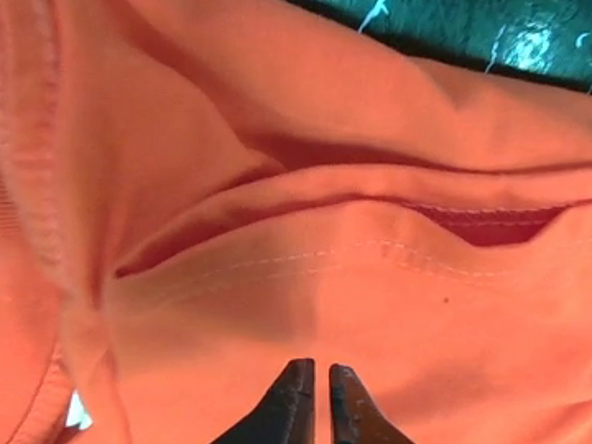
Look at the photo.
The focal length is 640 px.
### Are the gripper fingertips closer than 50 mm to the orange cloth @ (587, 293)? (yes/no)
no

